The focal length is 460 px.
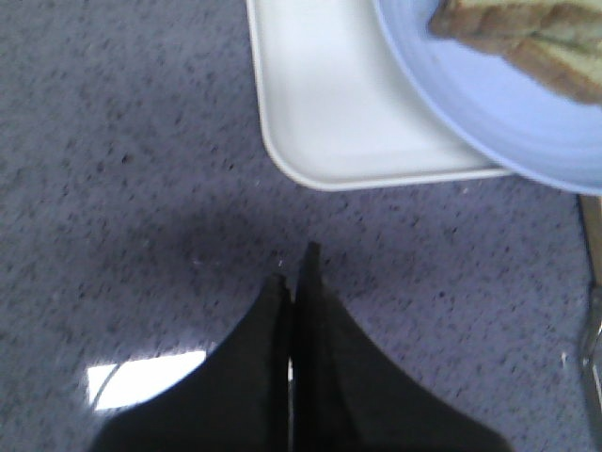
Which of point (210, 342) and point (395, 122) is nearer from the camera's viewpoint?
point (210, 342)

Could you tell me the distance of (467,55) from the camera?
257 mm

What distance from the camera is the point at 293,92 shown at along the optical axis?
0.24 m

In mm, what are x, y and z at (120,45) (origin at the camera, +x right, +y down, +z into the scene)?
(-92, -81, 237)

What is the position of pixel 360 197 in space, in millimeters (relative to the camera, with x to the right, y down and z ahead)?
(31, -4, 241)

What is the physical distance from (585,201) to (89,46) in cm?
26.9

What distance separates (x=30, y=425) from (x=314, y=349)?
19.1cm

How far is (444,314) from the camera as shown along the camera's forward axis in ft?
0.79

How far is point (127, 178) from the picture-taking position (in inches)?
9.06

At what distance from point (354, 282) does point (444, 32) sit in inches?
5.17

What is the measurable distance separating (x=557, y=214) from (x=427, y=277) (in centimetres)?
8.2

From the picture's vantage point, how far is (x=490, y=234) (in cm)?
24.9

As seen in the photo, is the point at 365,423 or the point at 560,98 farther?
the point at 560,98

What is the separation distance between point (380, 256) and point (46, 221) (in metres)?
0.17

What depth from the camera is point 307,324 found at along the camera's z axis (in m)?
0.10

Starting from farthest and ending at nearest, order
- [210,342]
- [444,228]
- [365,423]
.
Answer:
1. [444,228]
2. [210,342]
3. [365,423]

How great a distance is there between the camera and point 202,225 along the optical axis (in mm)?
230

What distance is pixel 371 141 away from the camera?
245mm

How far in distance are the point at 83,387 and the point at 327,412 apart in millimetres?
188

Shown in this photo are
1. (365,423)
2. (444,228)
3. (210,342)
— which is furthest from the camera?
(444,228)

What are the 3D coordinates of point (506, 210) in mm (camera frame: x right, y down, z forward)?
(111, 3, 251)

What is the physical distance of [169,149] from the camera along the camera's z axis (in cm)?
23.4
